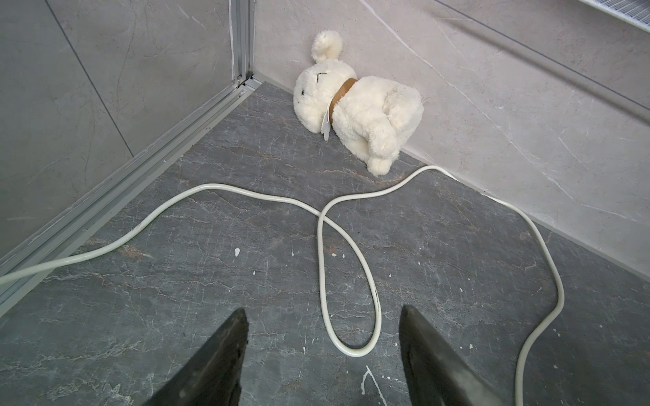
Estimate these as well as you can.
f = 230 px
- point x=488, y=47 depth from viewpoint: 0.354 m.
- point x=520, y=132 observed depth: 0.415 m.
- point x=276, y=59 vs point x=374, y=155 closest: Point x=374, y=155.
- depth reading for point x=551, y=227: 0.494 m.
